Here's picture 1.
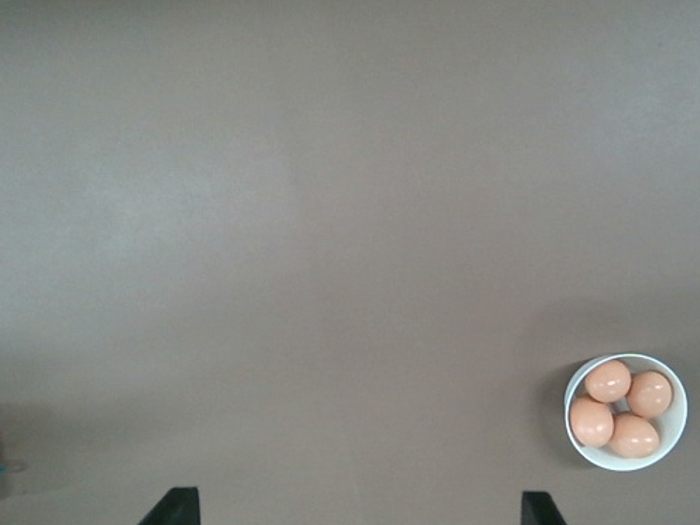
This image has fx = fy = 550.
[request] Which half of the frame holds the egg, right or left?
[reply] right
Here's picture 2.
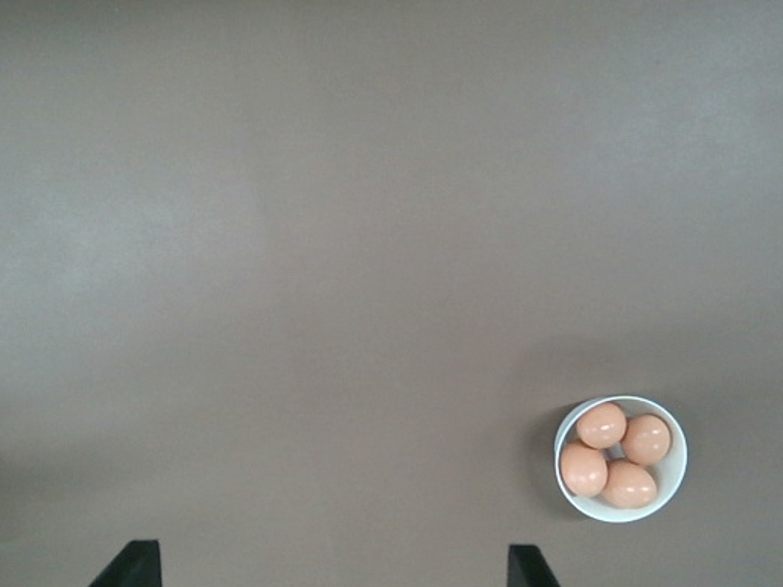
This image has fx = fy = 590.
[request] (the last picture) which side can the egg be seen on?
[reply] right
